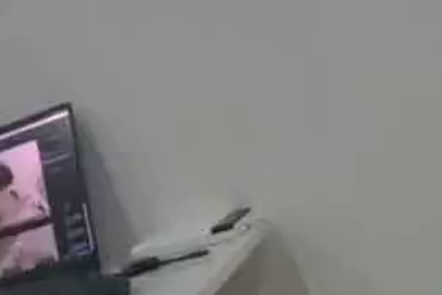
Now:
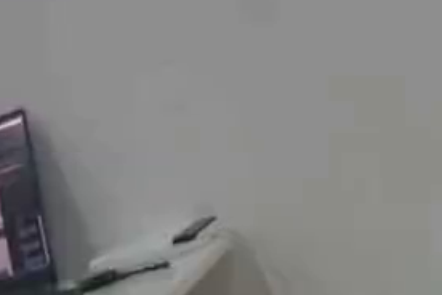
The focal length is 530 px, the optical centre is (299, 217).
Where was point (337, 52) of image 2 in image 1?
[371, 50]
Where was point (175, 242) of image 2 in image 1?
[213, 232]
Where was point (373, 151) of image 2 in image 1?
[405, 146]
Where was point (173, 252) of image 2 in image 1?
[212, 241]
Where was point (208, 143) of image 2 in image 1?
[245, 137]
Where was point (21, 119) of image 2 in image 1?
[67, 112]
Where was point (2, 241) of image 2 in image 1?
[49, 228]
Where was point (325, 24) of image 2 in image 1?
[361, 23]
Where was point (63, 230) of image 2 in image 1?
[105, 218]
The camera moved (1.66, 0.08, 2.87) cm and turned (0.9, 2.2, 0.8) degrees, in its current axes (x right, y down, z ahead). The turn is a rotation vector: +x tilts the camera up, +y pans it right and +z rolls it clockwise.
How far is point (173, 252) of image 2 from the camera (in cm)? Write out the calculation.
In image 1: (212, 241)
Lens distortion: small
With the camera's turn undone = (212, 241) rotated by (-0.9, -2.2, -0.8) degrees = (191, 251)
Parallax in x = 191 − 173 = 18 px
Pixels from centre = 191 − 299 = -108 px
Depth = (focal length × move right − pixels from centre × move ahead) ÷ parallax = (530 × 1.66 − (-108) × 2.87) ÷ 18 = (879.8 − (-309.96)) ÷ 18 = 1189.76 ÷ 18 = 66.1 cm
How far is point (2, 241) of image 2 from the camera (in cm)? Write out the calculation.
In image 1: (49, 228)
Lens distortion: small
With the camera's turn undone = (49, 228) rotated by (-0.9, -2.2, -0.8) degrees = (24, 240)
Parallax in x = 24 − 2 = 22 px
Pixels from centre = 24 − 299 = -275 px
Depth = (focal length × move right − pixels from centre × move ahead) ÷ parallax = (530 × 1.66 − (-275) × 2.87) ÷ 22 = (879.8 − (-789.25)) ÷ 22 = 1669.05 ÷ 22 = 75.9 cm
